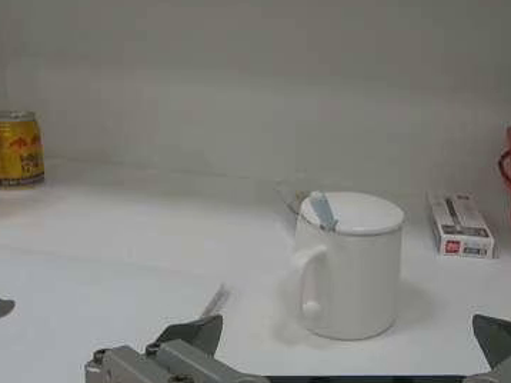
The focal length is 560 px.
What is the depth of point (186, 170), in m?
0.822
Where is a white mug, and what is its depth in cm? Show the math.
Pixel: (344, 260)
Edge pixels: (341, 339), (351, 193)
Size in the image = √((351 − 341)² + (339 − 193)²) = 146 px
Physical size ≈ 11.9 cm
Depth = focal length × physical size ÷ size in the image = 560 × 11.9 ÷ 146 = 45.6 cm
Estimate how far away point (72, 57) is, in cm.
79.1
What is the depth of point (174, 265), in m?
0.551
